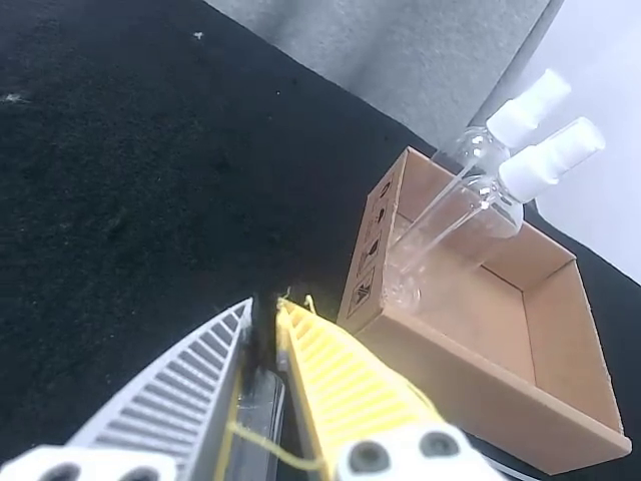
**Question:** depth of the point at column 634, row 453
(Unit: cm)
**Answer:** Around 30.7 cm.

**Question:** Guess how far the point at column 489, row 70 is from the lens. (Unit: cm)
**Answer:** It's about 56.0 cm away.

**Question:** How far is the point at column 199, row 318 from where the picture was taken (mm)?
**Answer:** Maybe 226 mm.

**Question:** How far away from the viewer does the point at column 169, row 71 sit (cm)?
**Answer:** That's 35.1 cm.

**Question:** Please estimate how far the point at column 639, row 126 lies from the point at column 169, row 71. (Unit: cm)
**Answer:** 53.0 cm or so.

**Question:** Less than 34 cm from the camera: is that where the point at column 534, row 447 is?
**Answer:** yes

